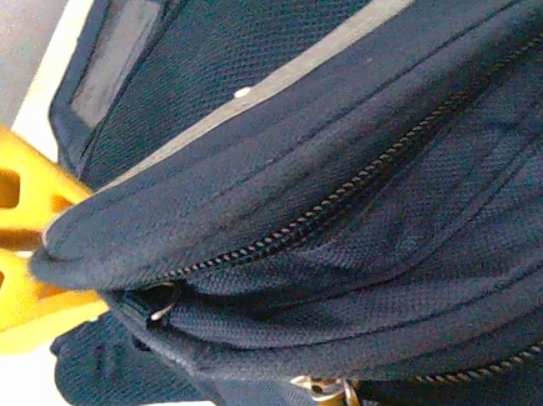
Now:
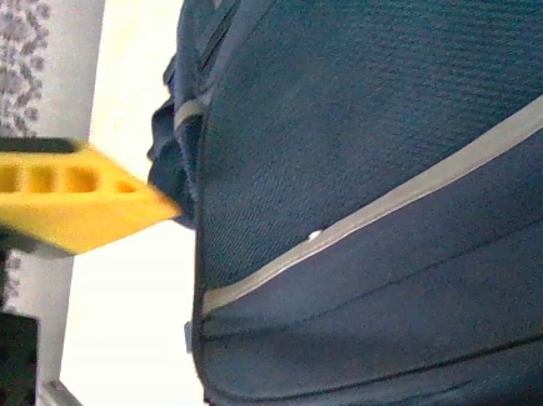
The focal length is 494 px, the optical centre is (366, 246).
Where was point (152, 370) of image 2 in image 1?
[21, 372]
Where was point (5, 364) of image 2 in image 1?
out of view
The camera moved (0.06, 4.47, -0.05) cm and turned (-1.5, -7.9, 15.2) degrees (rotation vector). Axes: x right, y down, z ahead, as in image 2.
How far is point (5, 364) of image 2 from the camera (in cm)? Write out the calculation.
In image 1: out of view, so can't triangulate
Depth ≈ 18.5 cm
